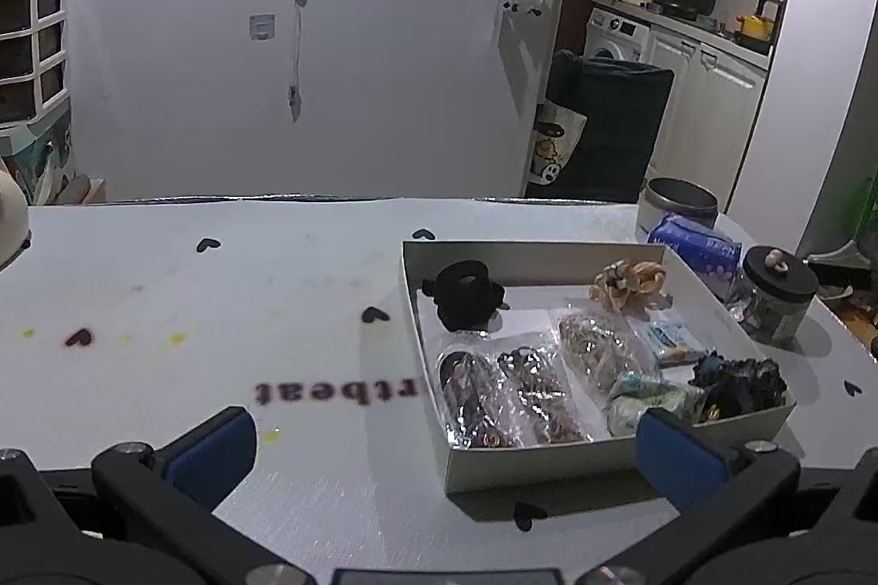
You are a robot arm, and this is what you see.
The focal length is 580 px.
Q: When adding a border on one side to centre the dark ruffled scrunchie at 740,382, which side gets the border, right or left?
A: Right
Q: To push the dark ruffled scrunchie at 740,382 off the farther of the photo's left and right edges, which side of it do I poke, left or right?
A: Right
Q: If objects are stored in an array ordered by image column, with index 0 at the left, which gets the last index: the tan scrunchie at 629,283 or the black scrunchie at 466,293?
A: The tan scrunchie
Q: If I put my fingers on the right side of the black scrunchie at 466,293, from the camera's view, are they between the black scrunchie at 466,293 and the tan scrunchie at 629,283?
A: Yes
